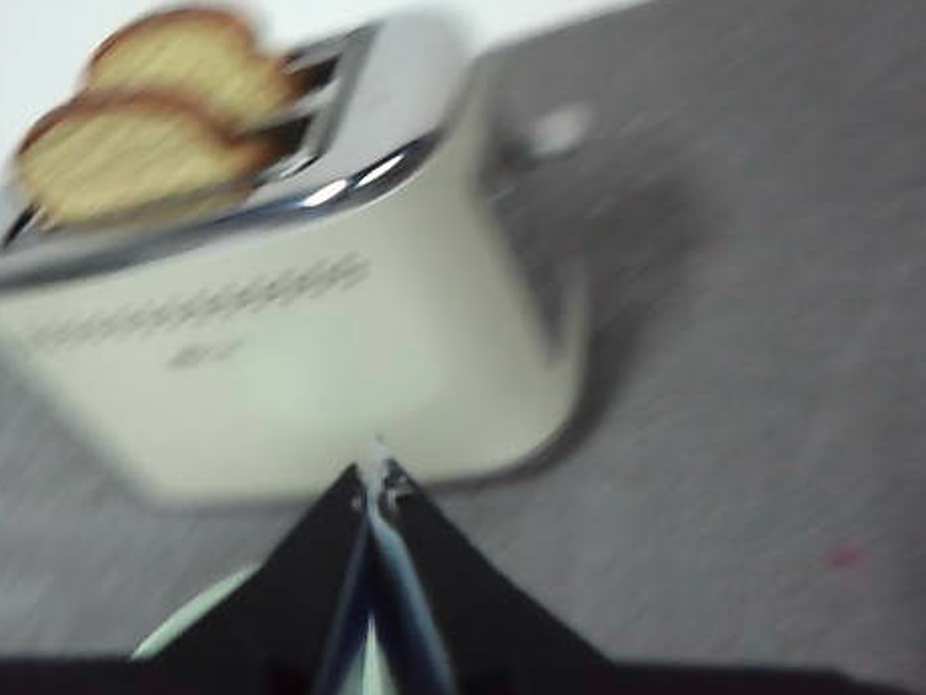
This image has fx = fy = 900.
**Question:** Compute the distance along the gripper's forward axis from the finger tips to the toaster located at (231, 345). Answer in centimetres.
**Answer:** Approximately 22.3 centimetres.

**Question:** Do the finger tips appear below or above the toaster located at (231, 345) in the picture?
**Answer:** Below.

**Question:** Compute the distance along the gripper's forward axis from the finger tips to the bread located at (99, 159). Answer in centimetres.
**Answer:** Approximately 24.3 centimetres.

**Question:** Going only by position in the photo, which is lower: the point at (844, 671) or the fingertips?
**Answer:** The point at (844, 671).

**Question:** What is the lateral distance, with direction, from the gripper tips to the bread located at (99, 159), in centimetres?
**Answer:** Left: 10.9 centimetres.

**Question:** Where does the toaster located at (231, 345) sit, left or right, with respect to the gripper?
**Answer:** Left.

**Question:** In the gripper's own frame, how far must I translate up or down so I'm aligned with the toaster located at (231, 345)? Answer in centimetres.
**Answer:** Down: 7.4 centimetres.

